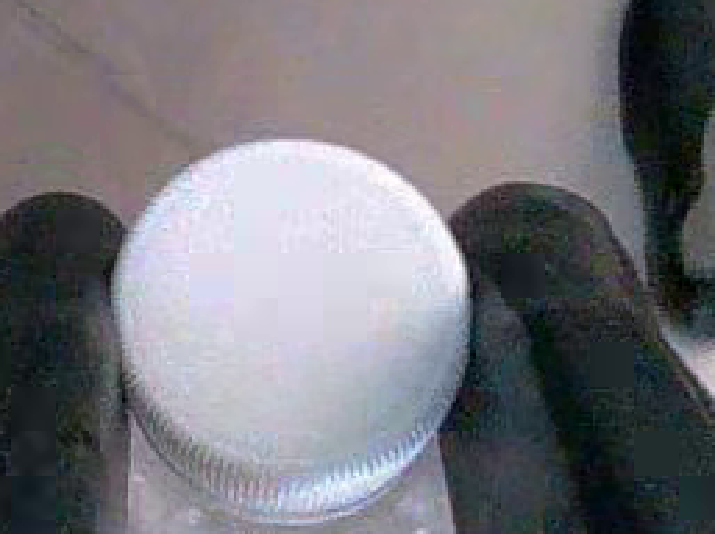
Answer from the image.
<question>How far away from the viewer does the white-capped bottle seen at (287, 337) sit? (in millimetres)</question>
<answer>85 mm</answer>
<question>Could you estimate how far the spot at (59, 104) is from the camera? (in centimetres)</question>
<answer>67 cm</answer>
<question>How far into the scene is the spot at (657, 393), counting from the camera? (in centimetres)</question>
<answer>7 cm</answer>
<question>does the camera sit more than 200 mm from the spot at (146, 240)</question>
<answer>no</answer>
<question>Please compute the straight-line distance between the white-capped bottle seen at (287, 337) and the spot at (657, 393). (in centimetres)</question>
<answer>3 cm</answer>
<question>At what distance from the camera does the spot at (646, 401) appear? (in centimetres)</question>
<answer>7 cm</answer>
